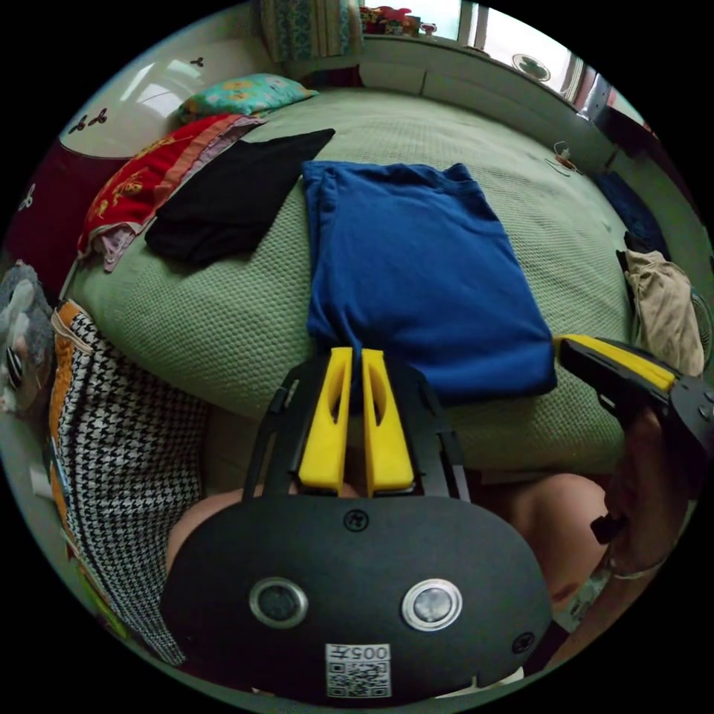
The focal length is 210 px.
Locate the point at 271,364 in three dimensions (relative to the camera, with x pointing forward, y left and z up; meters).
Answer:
(0.235, 0.105, -0.002)

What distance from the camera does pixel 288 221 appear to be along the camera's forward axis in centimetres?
26.2

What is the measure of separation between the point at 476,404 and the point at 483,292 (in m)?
0.130

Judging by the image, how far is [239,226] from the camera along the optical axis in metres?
0.248

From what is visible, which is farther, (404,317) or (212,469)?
(212,469)

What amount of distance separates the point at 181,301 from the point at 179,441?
1.990 ft

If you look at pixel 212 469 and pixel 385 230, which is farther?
pixel 212 469

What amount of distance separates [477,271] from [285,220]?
28.1 cm

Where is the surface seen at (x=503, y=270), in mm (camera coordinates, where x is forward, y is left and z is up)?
(214, -184, 117)

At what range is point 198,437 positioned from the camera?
669mm

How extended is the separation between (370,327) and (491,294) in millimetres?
150

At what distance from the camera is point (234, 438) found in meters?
0.745

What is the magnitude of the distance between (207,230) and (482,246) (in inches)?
16.75

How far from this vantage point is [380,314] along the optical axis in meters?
0.219

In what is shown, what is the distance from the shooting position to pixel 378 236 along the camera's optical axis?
228 mm

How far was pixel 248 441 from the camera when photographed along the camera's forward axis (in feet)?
2.434

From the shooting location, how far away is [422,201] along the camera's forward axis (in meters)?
0.244

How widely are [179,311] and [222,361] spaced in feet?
0.398

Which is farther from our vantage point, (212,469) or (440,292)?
(212,469)

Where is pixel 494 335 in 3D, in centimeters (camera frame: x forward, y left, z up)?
(20.0, -14.9, 3.0)

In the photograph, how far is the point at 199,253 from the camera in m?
0.249
